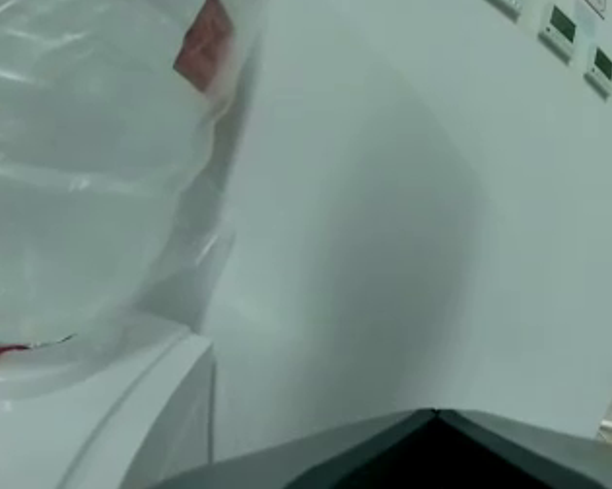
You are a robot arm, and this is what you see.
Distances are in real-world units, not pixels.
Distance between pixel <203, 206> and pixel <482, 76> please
401 millimetres

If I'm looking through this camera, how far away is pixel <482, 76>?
336 millimetres

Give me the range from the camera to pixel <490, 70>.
336 millimetres

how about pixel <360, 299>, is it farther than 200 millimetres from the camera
yep

